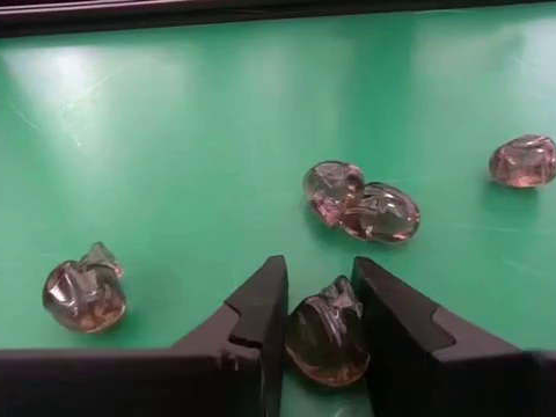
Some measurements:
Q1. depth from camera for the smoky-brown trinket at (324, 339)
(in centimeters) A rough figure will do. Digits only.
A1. 9

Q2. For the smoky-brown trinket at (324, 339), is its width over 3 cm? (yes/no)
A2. no

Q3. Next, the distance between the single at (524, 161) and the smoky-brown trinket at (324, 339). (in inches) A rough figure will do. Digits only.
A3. 4

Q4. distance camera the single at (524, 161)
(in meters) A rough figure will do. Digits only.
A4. 0.13

